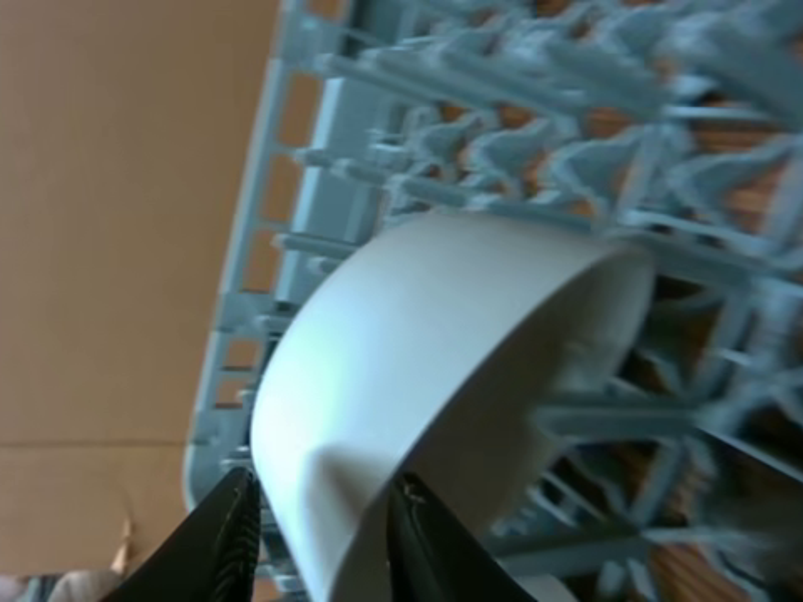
The gripper's remaining advance to be level with the dish rack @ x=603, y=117 is eighteen centimetres.
In this image, the dish rack sits on the gripper's right.
